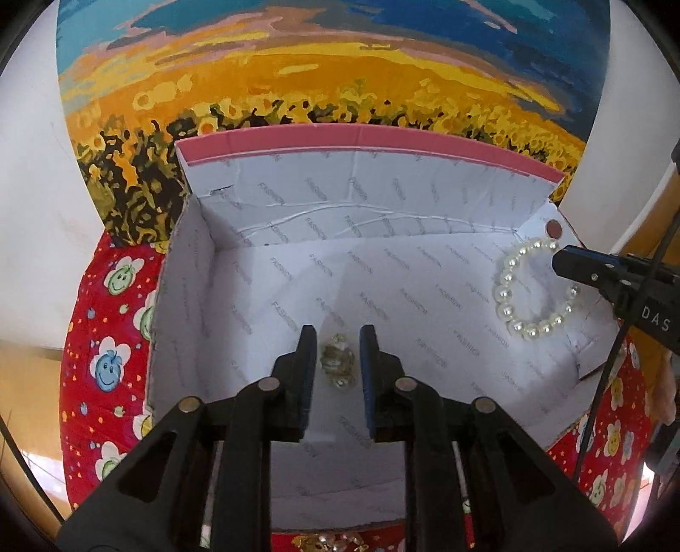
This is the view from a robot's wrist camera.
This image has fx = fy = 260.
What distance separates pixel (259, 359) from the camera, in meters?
0.131 m.
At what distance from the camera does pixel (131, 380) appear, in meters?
0.112 m.
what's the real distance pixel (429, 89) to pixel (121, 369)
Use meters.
0.268 m.
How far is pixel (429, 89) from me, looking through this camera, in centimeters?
13.2 cm.
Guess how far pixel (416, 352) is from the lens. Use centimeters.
13.9 cm.
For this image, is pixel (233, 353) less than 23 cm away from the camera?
Yes.
